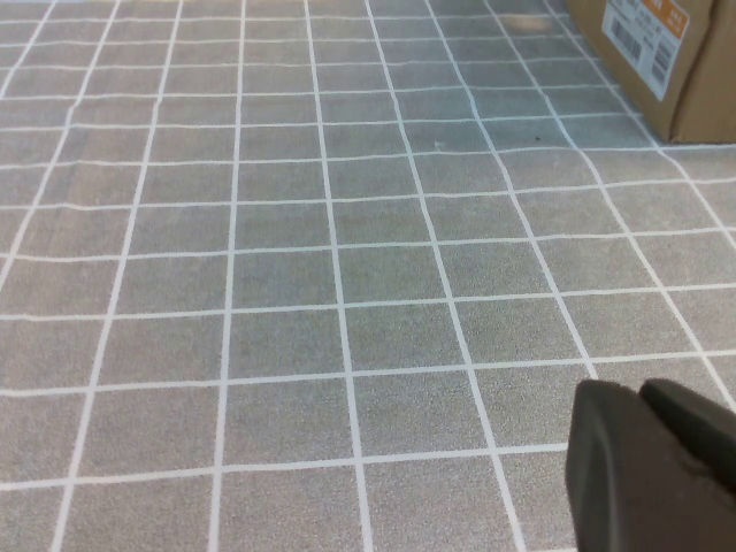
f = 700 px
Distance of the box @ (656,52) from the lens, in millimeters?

Roughly 422 millimeters.

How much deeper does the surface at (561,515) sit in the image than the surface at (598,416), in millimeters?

The surface at (561,515) is 137 millimeters farther back.

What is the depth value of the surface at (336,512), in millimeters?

That's 234 millimeters.

